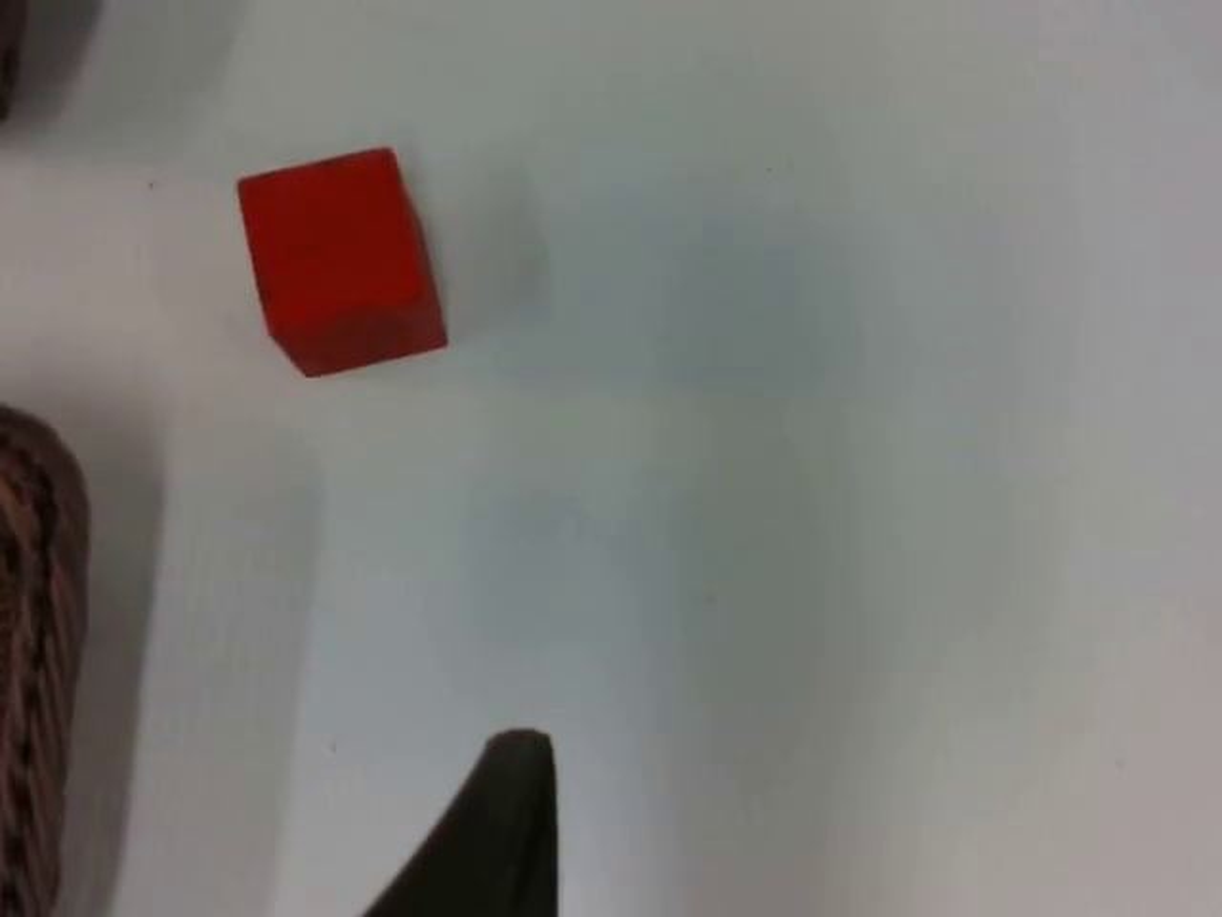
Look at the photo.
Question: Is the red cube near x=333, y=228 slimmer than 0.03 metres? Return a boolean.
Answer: false

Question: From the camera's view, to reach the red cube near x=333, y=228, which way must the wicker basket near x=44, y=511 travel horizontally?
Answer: right

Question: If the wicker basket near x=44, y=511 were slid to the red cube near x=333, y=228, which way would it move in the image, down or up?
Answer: up

